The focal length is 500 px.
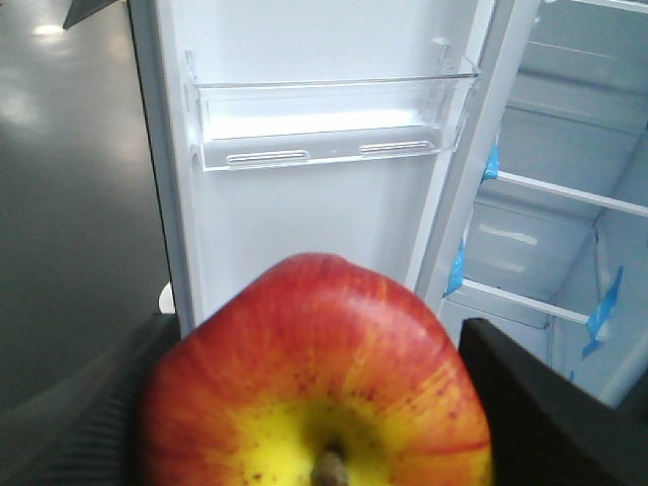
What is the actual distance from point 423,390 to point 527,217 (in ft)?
4.308

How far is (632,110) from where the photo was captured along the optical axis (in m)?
1.074

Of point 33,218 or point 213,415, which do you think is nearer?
point 213,415

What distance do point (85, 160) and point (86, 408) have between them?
2.706 metres

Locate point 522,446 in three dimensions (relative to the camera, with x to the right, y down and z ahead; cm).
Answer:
(3.4, 3.8, 8.8)

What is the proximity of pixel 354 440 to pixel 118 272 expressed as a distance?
77.59 inches

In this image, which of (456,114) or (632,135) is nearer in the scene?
(456,114)

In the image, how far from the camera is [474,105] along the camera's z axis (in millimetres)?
625

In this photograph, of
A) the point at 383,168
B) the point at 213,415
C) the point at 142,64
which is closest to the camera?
the point at 213,415

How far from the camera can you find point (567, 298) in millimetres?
1289

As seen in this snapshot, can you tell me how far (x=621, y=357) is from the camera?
2.862ft

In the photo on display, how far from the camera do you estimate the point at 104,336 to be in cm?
166.0

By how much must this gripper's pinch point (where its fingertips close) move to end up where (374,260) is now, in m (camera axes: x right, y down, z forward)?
(0.072, 0.021, 0.626)

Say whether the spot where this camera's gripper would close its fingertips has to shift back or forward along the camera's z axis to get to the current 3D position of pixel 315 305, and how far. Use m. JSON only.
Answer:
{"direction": "back", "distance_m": 0.028}

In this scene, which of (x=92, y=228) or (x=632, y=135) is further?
(x=92, y=228)

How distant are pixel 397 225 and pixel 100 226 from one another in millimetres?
1733

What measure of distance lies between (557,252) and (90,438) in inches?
55.09

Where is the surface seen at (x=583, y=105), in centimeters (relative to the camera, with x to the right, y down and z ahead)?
(55.4, -25.9, 108.7)

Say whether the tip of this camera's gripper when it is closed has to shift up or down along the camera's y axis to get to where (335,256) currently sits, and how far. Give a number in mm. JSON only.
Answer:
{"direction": "up", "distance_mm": 23}

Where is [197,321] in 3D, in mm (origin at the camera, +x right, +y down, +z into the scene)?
(-167, 125, 656)

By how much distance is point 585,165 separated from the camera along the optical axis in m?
1.171

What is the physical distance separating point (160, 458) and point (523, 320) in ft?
4.666

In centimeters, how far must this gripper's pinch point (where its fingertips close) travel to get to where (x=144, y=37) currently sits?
42.4

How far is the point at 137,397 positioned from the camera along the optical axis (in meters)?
0.091

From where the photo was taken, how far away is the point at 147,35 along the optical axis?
0.455 metres

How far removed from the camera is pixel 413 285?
2.503 ft

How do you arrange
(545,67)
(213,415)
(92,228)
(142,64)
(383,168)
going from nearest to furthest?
(213,415)
(142,64)
(383,168)
(545,67)
(92,228)
